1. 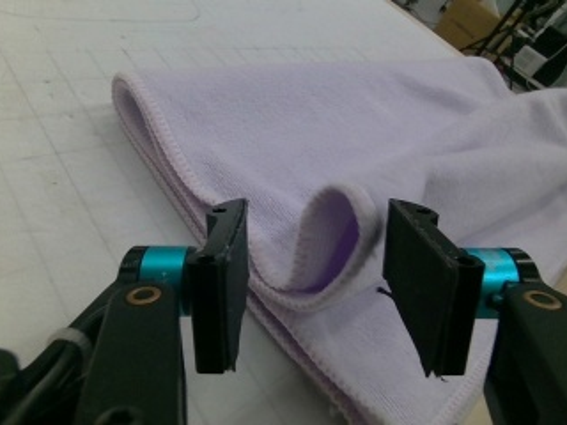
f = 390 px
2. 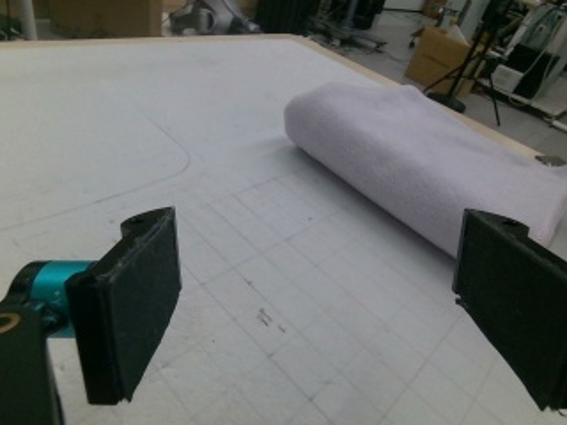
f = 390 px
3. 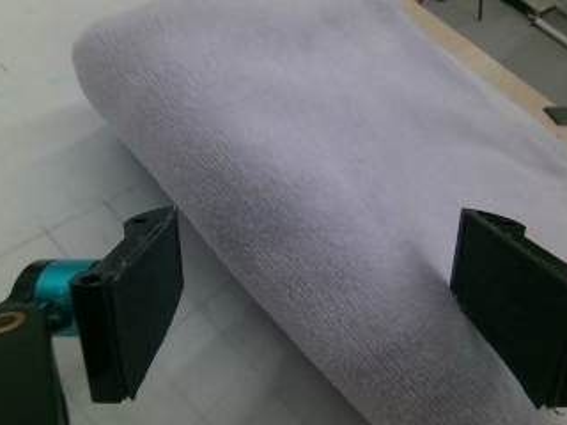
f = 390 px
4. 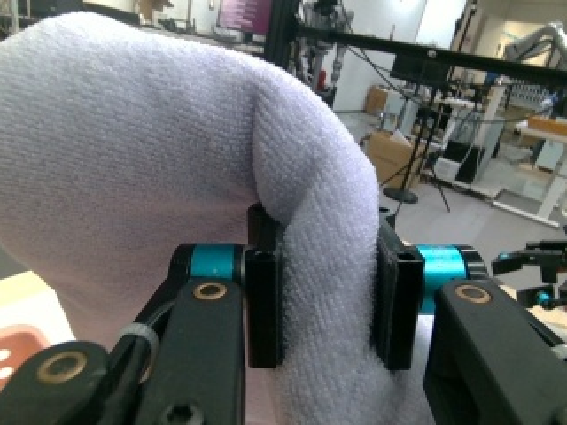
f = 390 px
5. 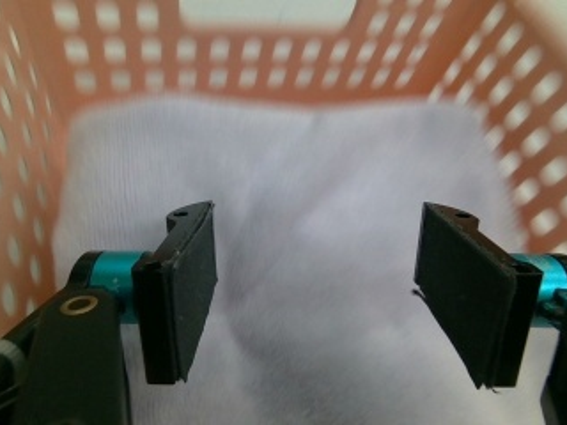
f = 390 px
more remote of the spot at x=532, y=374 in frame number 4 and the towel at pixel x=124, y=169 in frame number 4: the towel at pixel x=124, y=169 in frame number 4
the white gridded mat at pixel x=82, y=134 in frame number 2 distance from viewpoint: 260 millimeters
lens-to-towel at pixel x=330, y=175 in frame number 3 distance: 104 millimeters
